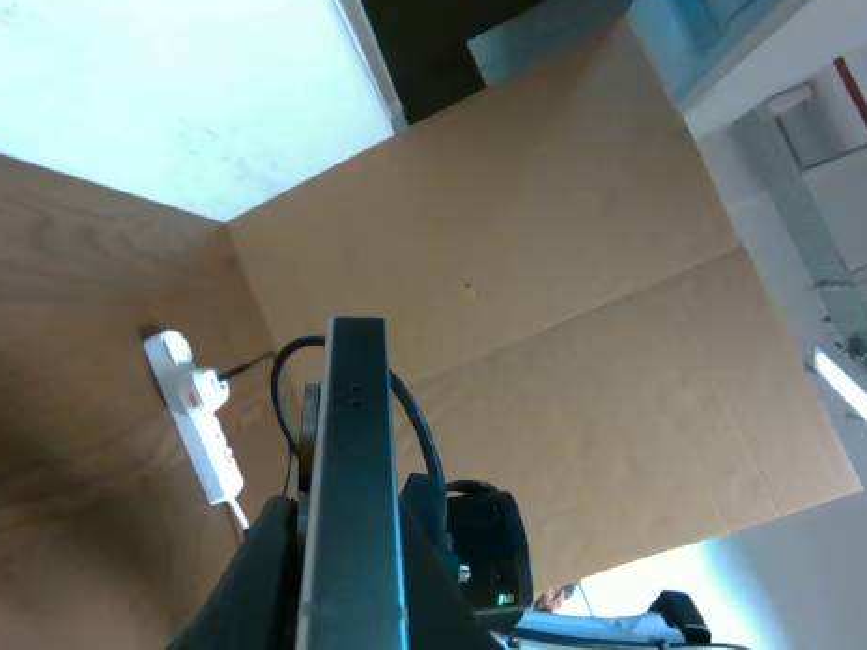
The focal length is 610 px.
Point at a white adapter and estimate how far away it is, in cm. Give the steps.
Position in the image: (195, 391)
Edge pixels: (170, 330), (238, 490)
Size in pixels = √((238 − 170)² + (490 − 330)²) = 174 px
True size ≈ 20.4 cm
Distance = focal length × true size ÷ size in pixels = 610 × 20.4 ÷ 174 = 71.5 cm
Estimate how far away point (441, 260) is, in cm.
102.4
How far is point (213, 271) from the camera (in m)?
1.00
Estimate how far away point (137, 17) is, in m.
0.49
